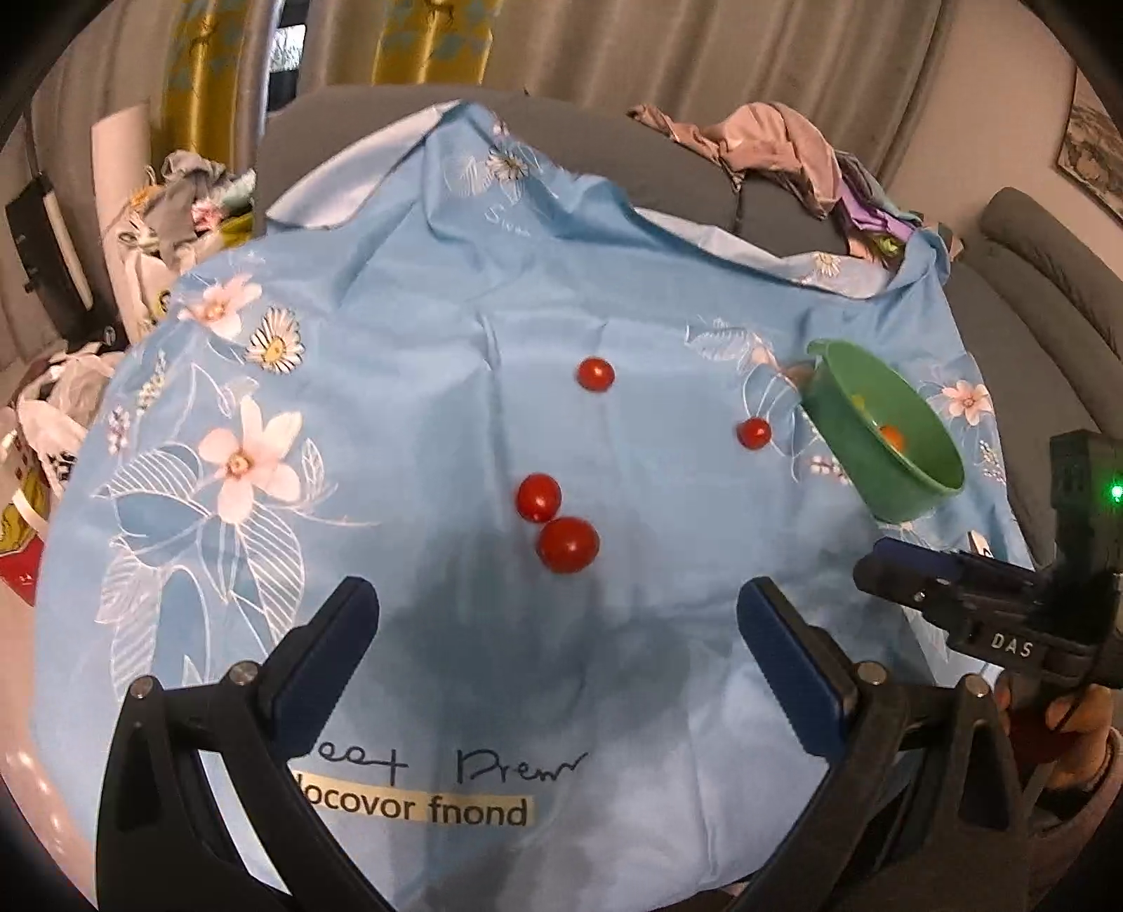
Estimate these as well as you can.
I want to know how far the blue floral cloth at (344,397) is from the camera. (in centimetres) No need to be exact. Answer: 27
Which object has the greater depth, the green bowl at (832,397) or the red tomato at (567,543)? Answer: green bowl
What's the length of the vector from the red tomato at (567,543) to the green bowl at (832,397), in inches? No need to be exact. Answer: 10
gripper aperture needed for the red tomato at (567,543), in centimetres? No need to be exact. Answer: 3
